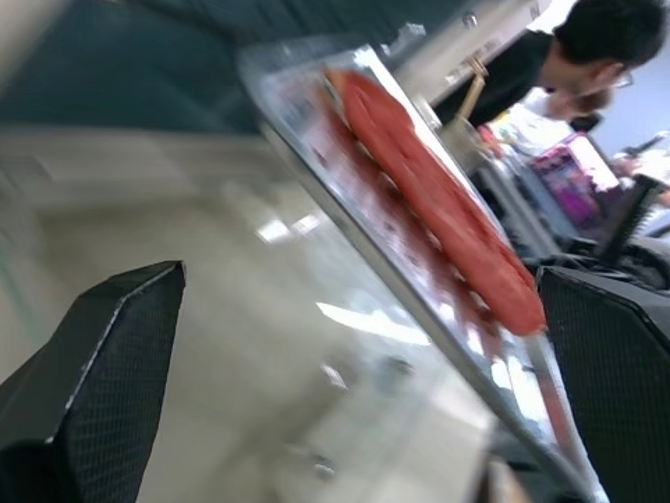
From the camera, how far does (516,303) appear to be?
183 mm

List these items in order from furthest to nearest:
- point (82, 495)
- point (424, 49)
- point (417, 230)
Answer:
point (424, 49) > point (417, 230) > point (82, 495)

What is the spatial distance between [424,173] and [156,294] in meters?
0.123

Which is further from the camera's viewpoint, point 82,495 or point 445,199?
point 445,199

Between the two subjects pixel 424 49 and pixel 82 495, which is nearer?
pixel 82 495

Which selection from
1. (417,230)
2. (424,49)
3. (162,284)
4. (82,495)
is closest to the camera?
(82,495)

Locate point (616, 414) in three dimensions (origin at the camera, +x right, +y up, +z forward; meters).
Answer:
(0.040, -0.023, 0.078)

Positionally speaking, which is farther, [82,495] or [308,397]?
[308,397]

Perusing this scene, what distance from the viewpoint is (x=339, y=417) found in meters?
0.252

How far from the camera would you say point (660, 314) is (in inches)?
2.93

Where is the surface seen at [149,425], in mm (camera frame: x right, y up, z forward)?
(-29, -27, 84)

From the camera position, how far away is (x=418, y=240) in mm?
180

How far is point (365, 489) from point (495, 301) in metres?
0.108

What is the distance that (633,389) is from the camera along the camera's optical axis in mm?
74

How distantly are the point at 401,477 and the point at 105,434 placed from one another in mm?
221

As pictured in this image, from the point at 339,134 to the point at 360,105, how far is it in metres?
0.022

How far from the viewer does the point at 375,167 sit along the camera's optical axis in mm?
188

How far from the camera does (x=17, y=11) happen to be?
4.44 inches

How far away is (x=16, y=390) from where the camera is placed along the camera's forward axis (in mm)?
62

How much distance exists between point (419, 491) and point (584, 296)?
8.24 inches

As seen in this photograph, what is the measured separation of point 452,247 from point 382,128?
0.048 metres

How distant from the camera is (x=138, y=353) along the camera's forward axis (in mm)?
79

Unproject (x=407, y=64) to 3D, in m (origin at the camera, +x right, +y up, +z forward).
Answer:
(0.051, 0.132, 0.387)
